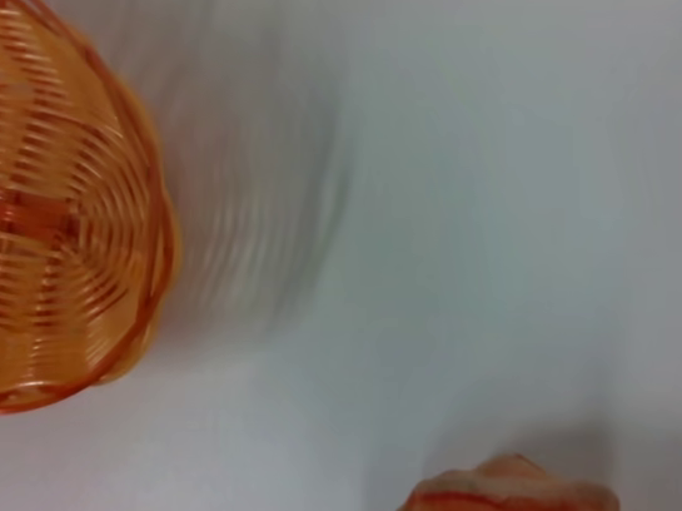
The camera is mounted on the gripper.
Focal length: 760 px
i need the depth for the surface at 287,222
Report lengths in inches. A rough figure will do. About 9 inches from the camera.
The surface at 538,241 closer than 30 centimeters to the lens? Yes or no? Yes
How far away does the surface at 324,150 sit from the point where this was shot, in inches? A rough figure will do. Roughly 9 inches.
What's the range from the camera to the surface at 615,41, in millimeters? I'd estimate 209 millimeters.
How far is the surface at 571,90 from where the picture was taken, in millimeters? Somewhere near 212 millimeters.
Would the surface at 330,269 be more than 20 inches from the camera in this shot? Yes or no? No
